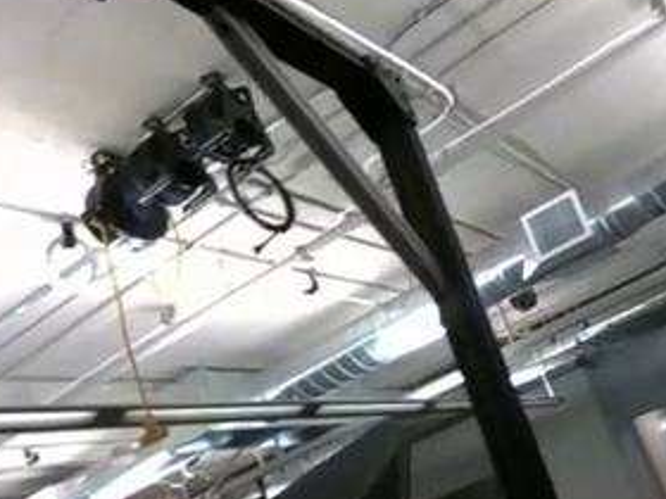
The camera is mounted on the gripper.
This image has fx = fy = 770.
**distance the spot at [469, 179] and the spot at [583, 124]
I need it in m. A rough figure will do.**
0.6

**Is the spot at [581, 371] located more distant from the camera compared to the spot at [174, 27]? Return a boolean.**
True

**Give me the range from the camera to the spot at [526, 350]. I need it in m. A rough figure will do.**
5.4

